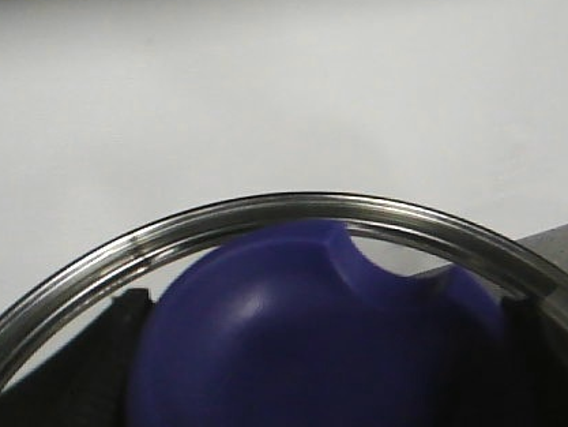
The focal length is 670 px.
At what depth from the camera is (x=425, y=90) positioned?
436mm

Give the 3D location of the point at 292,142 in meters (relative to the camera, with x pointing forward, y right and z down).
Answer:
(0.421, 0.005, -0.045)

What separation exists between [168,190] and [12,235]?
8.6 centimetres

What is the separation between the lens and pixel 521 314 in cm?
10.3

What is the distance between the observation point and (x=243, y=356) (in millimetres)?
113

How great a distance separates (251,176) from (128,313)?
324 mm

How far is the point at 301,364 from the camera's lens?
0.371 ft

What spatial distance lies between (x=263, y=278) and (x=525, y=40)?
1.268 feet

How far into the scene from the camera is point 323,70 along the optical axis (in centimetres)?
39.8

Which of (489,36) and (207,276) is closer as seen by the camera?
(207,276)

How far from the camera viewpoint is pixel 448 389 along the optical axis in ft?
0.351

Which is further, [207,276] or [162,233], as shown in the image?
[162,233]

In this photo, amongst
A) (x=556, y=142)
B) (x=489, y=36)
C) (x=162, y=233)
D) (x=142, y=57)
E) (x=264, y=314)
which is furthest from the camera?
(x=556, y=142)

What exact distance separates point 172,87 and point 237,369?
10.97 inches

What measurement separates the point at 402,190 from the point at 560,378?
0.399m

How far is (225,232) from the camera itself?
180 millimetres

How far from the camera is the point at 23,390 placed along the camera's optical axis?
83 millimetres

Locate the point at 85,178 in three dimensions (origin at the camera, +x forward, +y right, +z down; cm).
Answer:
(38.3, -11.0, -2.0)

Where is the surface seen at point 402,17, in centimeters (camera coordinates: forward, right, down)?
(39.7, 7.2, -11.9)

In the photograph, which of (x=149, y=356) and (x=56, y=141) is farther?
(x=56, y=141)

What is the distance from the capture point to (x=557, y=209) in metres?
0.562

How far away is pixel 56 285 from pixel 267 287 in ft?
0.243

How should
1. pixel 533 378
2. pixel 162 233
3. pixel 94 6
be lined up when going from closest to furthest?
pixel 533 378, pixel 162 233, pixel 94 6
